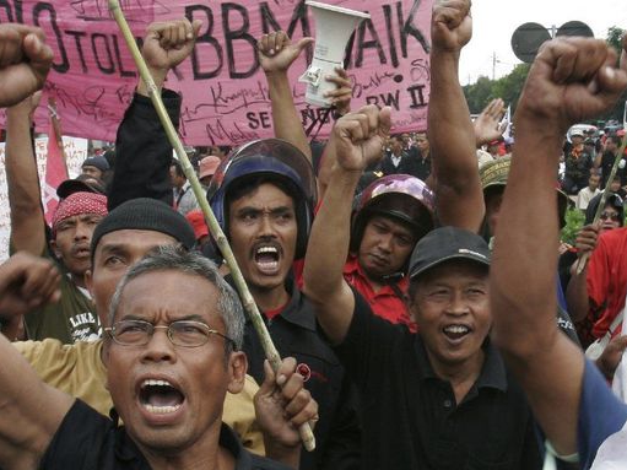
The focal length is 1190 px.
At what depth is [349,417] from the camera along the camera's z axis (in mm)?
3682

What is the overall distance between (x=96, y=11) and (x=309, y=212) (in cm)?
202

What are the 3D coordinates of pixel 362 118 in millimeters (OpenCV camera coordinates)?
(145, -346, 3518)

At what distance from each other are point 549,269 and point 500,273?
90mm

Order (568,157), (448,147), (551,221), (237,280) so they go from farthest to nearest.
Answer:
1. (568,157)
2. (448,147)
3. (237,280)
4. (551,221)

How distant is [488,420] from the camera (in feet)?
11.2

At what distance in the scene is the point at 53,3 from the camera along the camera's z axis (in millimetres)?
5437

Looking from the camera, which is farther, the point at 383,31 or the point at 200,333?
the point at 383,31

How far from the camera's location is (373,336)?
3.56m

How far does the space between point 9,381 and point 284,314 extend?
1435 mm

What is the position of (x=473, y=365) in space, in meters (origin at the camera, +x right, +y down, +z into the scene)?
(0.48, 0.39, 3.56)

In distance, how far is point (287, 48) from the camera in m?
4.89

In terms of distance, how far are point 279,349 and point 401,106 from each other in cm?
237

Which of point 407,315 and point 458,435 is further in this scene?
point 407,315

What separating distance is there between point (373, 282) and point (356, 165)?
1.04 m

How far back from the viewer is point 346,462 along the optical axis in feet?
11.9

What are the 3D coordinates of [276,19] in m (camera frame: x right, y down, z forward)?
(-0.17, -1.02, 5.62)

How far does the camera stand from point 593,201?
28.5 ft

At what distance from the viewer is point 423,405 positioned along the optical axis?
348 centimetres

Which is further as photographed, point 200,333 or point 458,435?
point 458,435

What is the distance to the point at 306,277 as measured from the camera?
138 inches

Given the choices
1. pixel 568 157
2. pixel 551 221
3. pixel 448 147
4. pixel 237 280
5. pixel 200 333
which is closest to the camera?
pixel 551 221

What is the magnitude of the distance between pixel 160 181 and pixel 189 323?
1.64 meters
